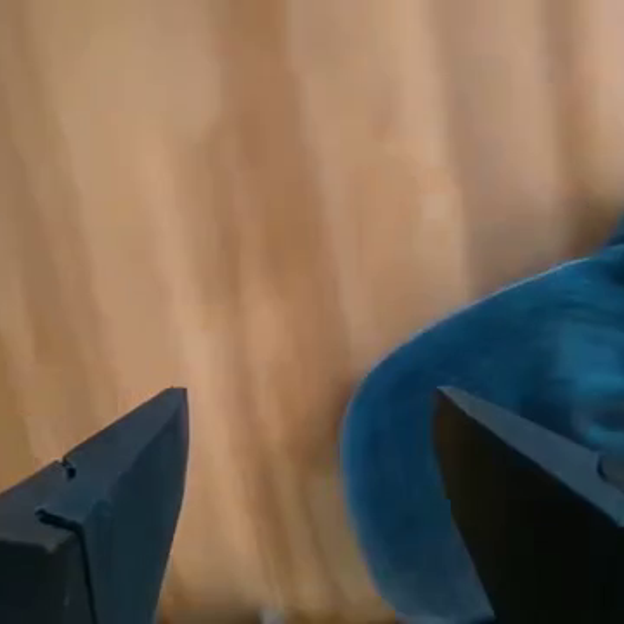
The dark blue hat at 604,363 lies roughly 14.6 cm from the fingertips.
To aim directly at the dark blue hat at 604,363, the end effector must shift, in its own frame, down.
